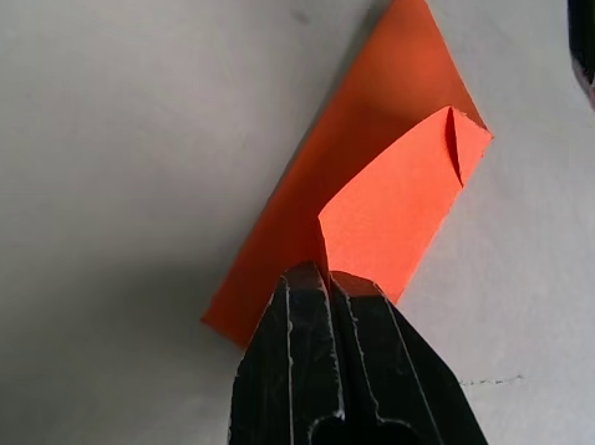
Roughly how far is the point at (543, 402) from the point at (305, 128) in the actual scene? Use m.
0.122 meters

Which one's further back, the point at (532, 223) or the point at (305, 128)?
the point at (532, 223)

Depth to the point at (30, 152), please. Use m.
0.087 meters

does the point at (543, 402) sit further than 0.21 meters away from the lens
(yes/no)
no

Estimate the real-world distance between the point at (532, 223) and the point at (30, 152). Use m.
0.169 meters

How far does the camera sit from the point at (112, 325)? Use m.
0.088 meters

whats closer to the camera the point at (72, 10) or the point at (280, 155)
the point at (72, 10)

